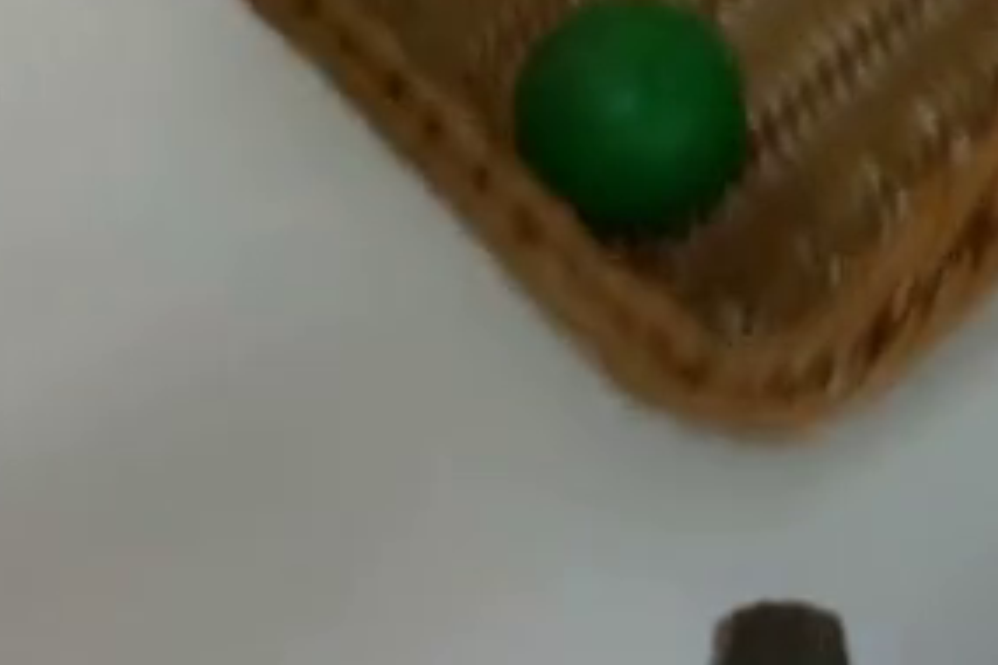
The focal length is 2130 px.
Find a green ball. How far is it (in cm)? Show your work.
Location: (628, 92)
Edges: (553, 27), (719, 193)
Span in pixels = sqrt((719 - 553)^2 + (193 - 27)^2) = 235 px
Physical span: about 5.5 cm
Distance from the camera = focal length * physical span / span in pixels = 2130 * 5.5 / 235 = 49.9 cm
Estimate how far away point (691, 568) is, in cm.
48.4
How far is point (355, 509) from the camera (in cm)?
48.6
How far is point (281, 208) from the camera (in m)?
0.522
